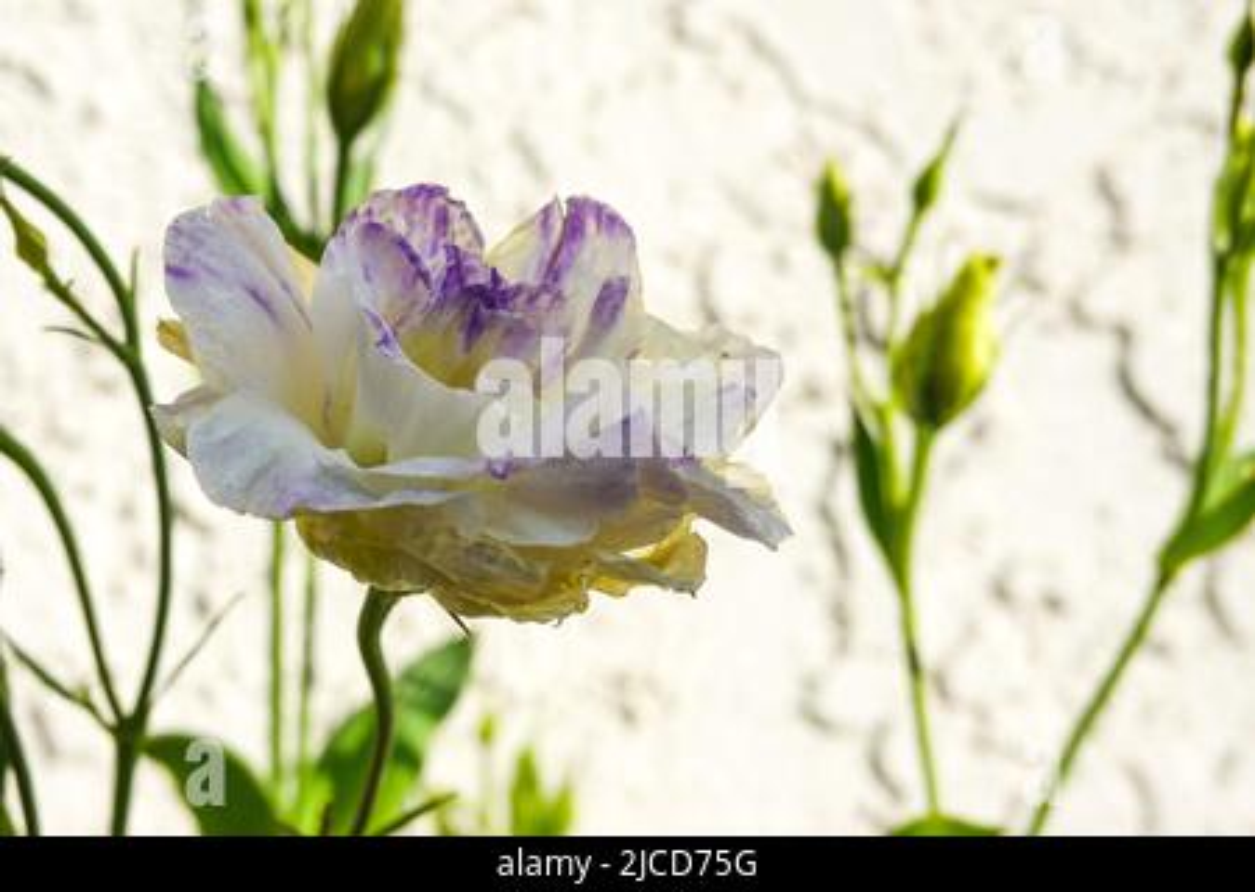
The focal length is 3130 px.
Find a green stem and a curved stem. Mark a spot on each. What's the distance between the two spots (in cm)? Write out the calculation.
Green stem: pixel (1195, 505), depth ≈ 49.6 cm
Curved stem: pixel (913, 620), depth ≈ 50.5 cm
Offset across the image ≈ 4.8 cm
Depth offset = 50.5 - 49.6 = 0.9 cm
Straight-line distance = √(offset across the image² + depth offset²) = √(4.8² + 0.9²) = 4.9 cm
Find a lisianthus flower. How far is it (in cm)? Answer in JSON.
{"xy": [414, 405], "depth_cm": 33.9}
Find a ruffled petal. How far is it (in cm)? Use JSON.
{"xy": [297, 466], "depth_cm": 32.6}
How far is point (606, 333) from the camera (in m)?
0.347
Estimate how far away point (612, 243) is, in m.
0.349
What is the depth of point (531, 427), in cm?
33.5
